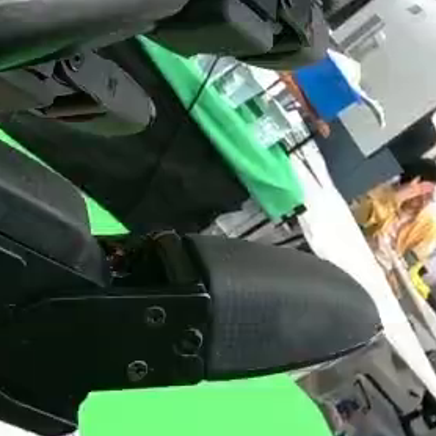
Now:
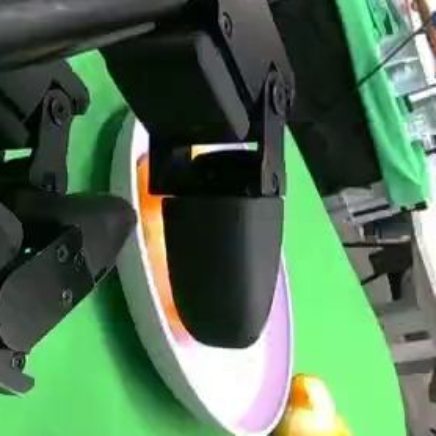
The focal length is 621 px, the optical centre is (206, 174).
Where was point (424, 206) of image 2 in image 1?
[303, 207]
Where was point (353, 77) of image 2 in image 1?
[181, 105]
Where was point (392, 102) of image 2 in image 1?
[232, 116]
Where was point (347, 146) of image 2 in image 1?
[203, 174]
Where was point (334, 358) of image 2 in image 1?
out of view
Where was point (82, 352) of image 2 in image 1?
out of view
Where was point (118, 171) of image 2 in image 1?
out of view
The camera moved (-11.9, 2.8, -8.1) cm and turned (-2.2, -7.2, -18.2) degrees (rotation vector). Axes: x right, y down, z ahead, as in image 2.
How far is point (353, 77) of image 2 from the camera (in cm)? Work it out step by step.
Match in image 1: (181, 105)
Lens distortion: small
With the camera's turn undone = (181, 105) rotated by (2.2, 7.2, 18.2) degrees = (285, 89)
Parallax in x = 285 - 353 = -68 px
Pixels from centre = 285 - 206 = 79 px
Depth = (focal length · move right - pixels from centre · move ahead) / parallax = (621 · (-11.9) - 79 · (-8.1)) / (-68) = (-7389.9 - (-639.9)) / (-68) = -6750 / (-68) = 99.3 cm
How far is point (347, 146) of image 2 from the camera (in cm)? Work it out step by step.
Match in image 1: (203, 174)
Lens distortion: small
With the camera's turn undone = (203, 174) rotated by (2.2, 7.2, 18.2) degrees = (284, 162)
Parallax in x = 284 - 347 = -63 px
Pixels from centre = 284 - 206 = 78 px
Depth = (focal length · move right - pixels from centre · move ahead) / parallax = (621 · (-11.9) - 78 · (-8.1)) / (-63) = (-7389.9 - (-631.8)) / (-63) = -6758.1 / (-63) = 107.3 cm
